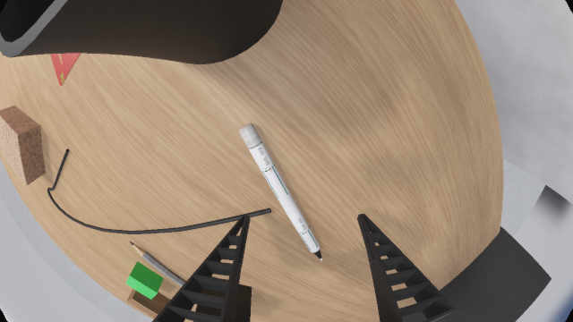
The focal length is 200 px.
Which is further into the scene, the pencil near (x=159, y=266) or the point at (x=247, y=132)?
The pencil near (x=159, y=266).

Which is further into the scene, the block near (x=144, y=280) or the pen near (x=278, y=186)?
The block.

Which is further into the scene, the point at (x=411, y=43) or the point at (x=447, y=200)?
The point at (x=447, y=200).

Which is further into the scene, the point at (x=326, y=19) or the point at (x=295, y=204)?
The point at (x=295, y=204).

the depth at the point at (x=382, y=3)? Measure in millimeters.
91 mm.

What's the distance between the point at (x=326, y=19) and the pen near (x=278, y=186)? Measure in millimeters.
107 mm.

